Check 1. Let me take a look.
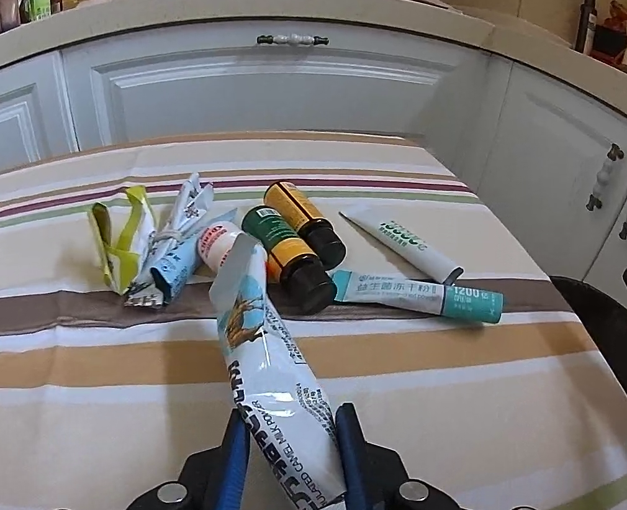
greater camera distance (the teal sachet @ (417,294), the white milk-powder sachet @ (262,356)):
the teal sachet
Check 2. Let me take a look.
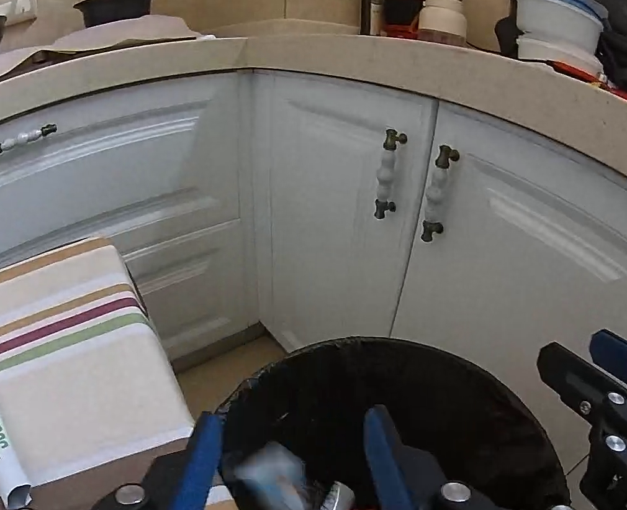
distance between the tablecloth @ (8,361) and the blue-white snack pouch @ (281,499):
9.8 in
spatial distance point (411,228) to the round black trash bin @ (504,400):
10.2 in
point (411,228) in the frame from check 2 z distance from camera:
19.0 in
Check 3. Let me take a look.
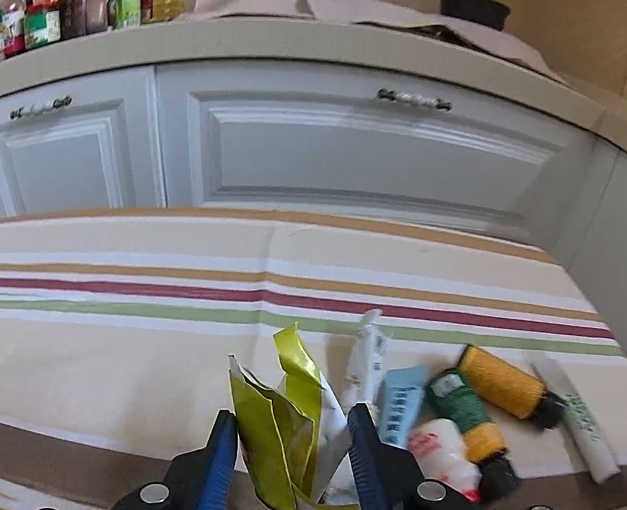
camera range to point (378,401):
7.0 in
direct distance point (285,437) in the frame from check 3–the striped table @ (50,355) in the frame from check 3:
6.6 in
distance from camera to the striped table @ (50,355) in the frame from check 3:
7.1 in
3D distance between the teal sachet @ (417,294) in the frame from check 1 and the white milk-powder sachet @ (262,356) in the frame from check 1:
3.8 in
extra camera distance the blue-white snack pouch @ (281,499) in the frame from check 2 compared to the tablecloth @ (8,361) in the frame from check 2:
3.8 in
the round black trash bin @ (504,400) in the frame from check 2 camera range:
10.9 in
